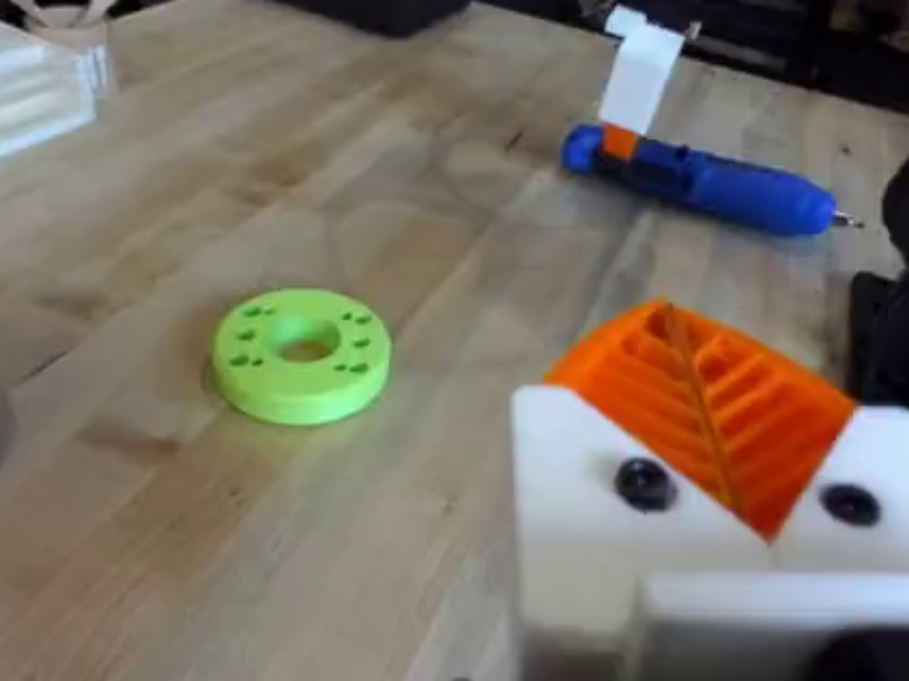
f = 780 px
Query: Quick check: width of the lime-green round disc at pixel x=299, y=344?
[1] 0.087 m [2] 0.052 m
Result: [1] 0.087 m
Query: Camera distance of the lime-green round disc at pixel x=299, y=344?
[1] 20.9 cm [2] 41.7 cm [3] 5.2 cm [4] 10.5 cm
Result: [2] 41.7 cm
